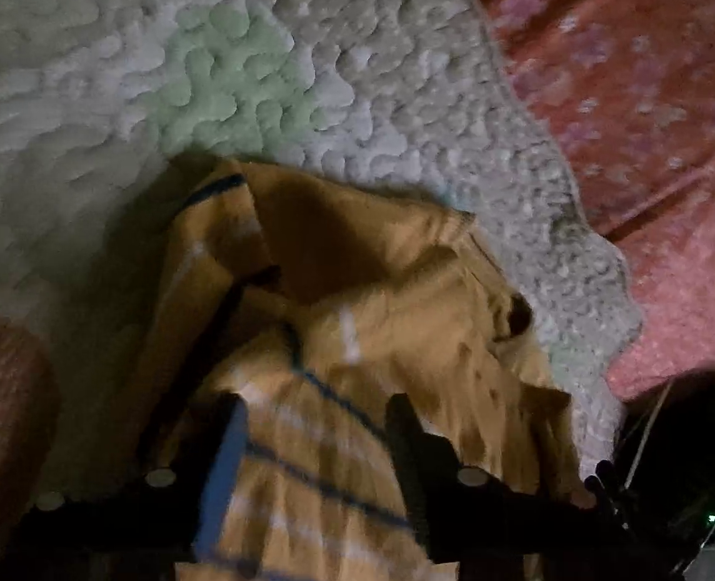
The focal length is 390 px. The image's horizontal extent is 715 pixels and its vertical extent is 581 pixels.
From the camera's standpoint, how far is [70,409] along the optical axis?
10.4 cm

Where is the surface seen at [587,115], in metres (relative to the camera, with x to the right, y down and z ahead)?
(0.169, -0.125, 0.219)

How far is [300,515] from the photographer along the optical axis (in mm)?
111

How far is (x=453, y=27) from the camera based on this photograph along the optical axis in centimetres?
17.5

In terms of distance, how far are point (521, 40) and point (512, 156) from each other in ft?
0.28

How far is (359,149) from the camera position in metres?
0.20

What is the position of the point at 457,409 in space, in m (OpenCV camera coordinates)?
(0.051, 0.059, 0.182)

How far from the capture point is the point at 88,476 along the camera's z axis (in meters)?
0.10

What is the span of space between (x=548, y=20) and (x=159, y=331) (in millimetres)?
265

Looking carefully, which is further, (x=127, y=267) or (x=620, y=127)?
(x=620, y=127)

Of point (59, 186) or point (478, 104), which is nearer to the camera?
point (59, 186)

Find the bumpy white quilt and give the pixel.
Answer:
[320, 39]

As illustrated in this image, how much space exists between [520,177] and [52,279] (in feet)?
0.96

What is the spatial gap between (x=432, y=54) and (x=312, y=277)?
0.468 ft

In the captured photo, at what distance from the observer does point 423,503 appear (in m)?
0.07

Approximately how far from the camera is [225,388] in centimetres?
10.8

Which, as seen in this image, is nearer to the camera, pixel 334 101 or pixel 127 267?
pixel 127 267

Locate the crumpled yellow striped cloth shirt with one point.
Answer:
(351,333)

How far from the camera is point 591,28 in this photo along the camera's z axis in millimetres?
167
